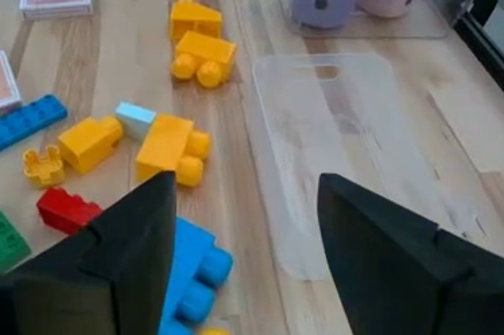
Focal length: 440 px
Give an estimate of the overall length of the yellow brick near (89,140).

2.4 in

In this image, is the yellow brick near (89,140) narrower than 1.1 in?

no

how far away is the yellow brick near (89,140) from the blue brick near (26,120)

3.4 in

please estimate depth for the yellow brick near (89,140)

16.0 in

